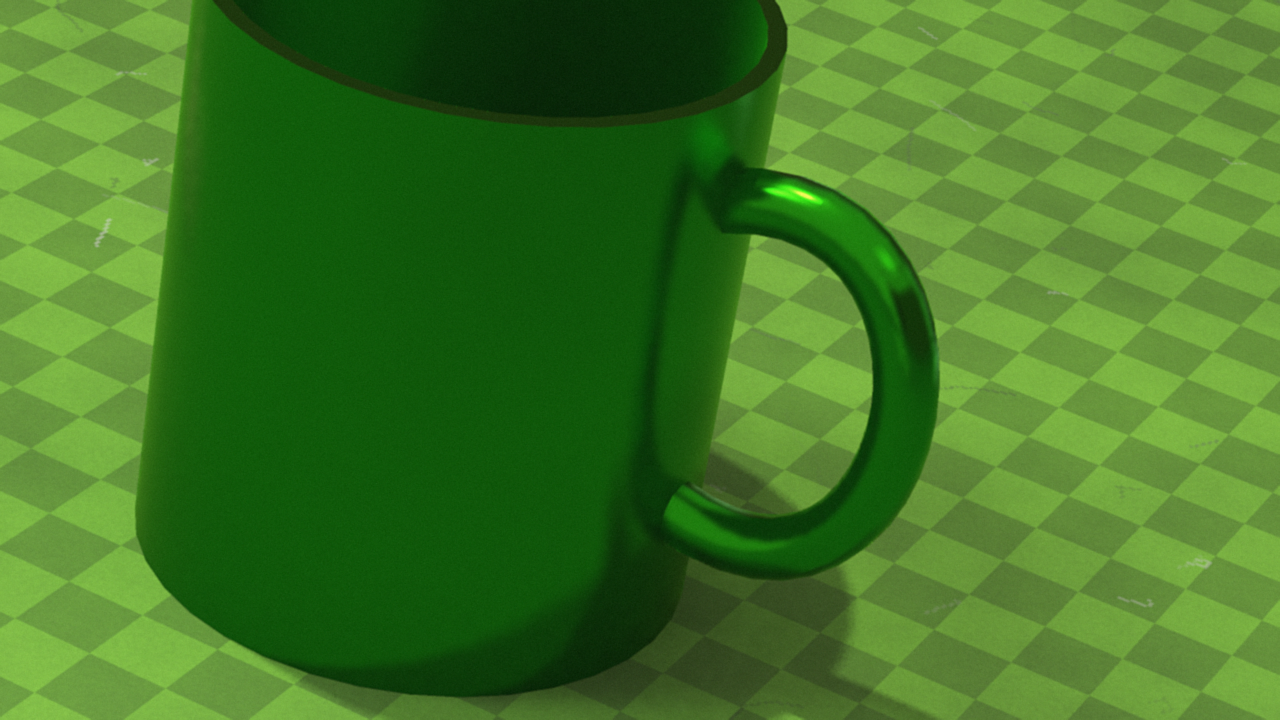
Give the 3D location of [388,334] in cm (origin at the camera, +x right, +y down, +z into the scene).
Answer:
(-3.6, -0.4, 56.8)

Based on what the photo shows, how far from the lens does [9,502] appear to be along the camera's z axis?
2.050 ft

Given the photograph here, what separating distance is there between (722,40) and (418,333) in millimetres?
78

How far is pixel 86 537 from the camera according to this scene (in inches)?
24.40

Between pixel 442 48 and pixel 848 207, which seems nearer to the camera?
pixel 848 207

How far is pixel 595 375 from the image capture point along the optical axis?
0.576 m

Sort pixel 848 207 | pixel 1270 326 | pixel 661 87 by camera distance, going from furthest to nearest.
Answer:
1. pixel 1270 326
2. pixel 661 87
3. pixel 848 207

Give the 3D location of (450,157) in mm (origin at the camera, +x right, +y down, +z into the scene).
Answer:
(-26, -28, 553)

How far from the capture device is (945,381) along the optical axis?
2.321ft

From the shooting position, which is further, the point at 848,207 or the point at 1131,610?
the point at 1131,610

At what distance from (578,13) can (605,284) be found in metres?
0.077

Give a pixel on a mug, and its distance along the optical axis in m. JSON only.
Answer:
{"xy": [485, 333], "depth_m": 0.567}

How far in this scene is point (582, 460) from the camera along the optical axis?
0.583m

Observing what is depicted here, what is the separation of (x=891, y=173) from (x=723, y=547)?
0.191 meters

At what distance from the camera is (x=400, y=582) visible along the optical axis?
0.587 metres

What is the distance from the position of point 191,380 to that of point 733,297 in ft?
0.267

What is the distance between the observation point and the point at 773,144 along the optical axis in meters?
0.780

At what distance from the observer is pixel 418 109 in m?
0.550
